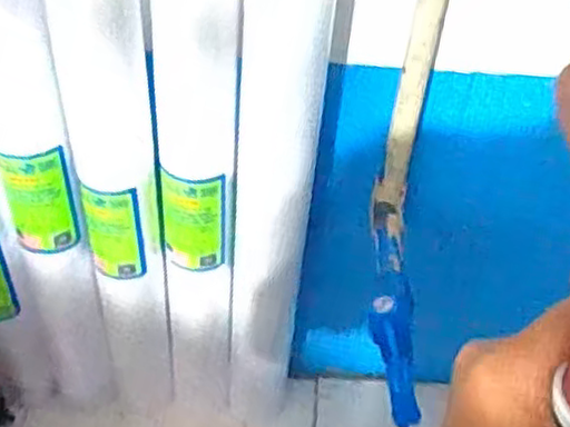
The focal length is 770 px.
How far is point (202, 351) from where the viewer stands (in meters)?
0.792

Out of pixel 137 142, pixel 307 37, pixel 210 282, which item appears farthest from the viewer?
pixel 210 282

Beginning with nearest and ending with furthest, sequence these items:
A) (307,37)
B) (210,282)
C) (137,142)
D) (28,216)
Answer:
(307,37)
(137,142)
(28,216)
(210,282)

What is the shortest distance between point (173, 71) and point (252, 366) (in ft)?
1.145

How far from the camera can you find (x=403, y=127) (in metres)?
0.597

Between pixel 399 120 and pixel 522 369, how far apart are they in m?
0.356

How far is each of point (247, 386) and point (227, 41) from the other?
1.362 ft

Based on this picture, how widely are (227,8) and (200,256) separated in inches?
9.18

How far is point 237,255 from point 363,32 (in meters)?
0.229

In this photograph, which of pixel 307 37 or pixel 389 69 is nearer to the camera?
pixel 307 37

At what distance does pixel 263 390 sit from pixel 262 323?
127 mm

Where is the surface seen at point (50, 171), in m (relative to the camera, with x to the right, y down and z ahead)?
(-0.182, -0.033, 0.607)

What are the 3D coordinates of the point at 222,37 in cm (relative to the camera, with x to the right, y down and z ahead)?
(-4.4, -12.2, 53.0)

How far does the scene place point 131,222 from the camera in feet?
2.052

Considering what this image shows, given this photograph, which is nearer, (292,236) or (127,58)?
(127,58)

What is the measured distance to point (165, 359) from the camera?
796 mm

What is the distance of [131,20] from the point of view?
19.76 inches

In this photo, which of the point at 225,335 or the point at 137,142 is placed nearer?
the point at 137,142

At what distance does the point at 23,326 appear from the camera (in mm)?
771

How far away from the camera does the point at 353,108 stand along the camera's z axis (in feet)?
2.007

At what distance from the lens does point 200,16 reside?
52.1 centimetres

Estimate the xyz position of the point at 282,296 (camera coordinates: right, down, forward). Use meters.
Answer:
(-0.002, 0.076, 0.713)

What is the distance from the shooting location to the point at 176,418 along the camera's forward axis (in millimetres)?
819
